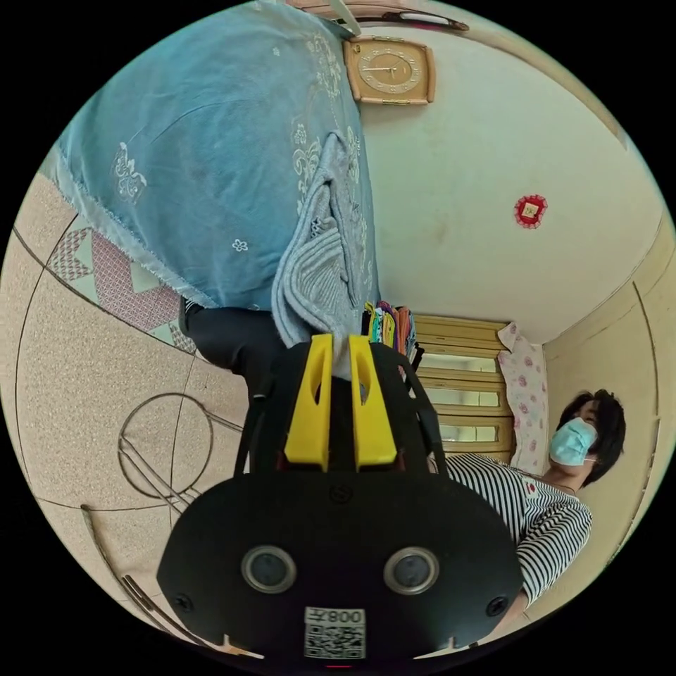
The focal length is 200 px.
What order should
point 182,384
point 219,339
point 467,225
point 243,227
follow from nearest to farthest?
point 243,227
point 219,339
point 182,384
point 467,225

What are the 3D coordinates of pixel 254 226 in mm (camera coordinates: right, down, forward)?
(-80, -108, 156)

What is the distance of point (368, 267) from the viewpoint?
2.821ft

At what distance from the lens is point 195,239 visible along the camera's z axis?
168mm

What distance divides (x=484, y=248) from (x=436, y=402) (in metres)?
1.107

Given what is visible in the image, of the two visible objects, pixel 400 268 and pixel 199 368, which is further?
pixel 400 268

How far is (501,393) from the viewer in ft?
4.042

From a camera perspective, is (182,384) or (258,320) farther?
(182,384)

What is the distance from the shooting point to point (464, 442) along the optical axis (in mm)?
1182

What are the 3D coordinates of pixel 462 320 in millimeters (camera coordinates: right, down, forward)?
(1059, -187, 1515)

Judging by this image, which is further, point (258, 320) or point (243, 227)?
point (258, 320)

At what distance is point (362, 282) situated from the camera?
0.730 m

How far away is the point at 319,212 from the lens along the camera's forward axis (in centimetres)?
22.9

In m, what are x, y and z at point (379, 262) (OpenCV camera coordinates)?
(0.248, -0.505, 1.185)

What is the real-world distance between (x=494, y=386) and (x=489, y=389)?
56 mm

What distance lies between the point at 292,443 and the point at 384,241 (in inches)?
45.53

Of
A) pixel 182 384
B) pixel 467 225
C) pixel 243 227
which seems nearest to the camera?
pixel 243 227

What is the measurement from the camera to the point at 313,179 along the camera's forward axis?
211 millimetres

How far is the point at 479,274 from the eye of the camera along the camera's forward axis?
41.42 inches

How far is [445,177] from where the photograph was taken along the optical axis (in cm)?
58.7

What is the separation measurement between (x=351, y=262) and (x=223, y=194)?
0.982 feet

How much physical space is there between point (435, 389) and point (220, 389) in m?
1.413

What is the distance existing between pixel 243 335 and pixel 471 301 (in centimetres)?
159.2
